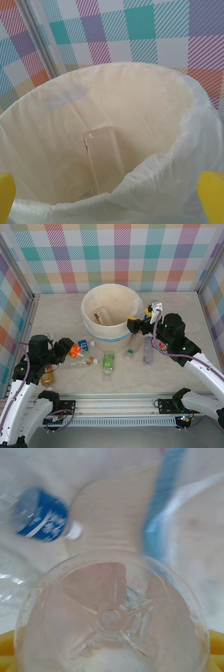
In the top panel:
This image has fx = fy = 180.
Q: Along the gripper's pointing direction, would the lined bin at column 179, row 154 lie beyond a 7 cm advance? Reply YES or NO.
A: NO.
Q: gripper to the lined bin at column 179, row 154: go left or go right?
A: right
